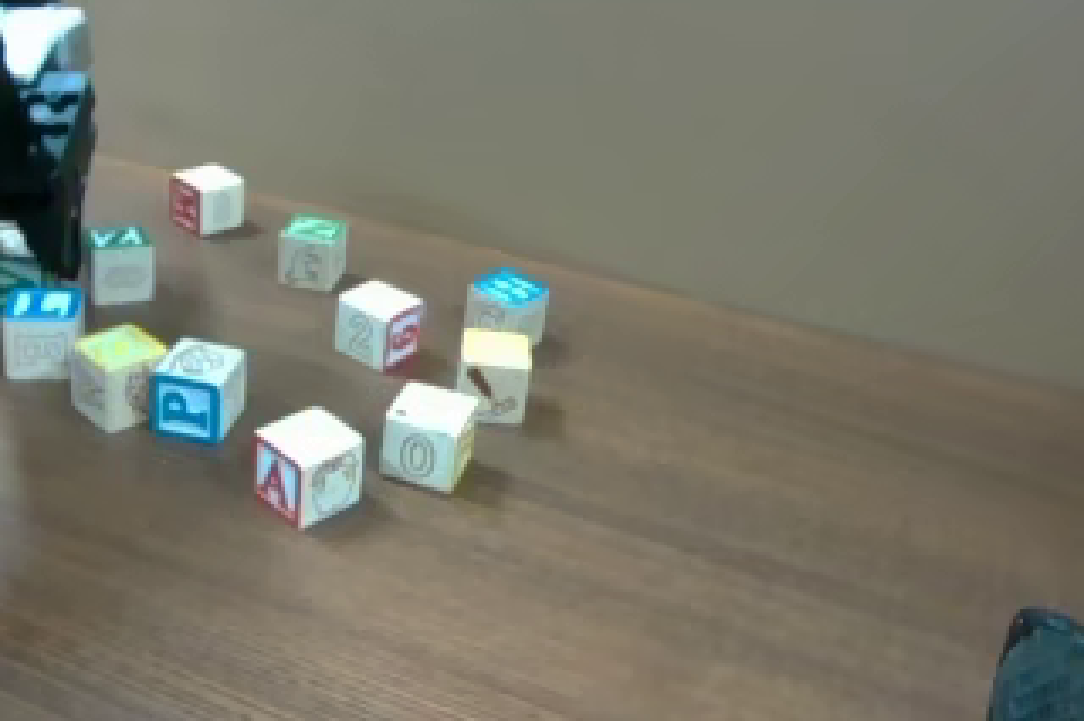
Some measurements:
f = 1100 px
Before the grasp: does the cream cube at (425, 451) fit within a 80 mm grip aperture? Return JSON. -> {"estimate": true}
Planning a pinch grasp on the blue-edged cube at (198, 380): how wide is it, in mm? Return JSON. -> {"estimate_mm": 37}
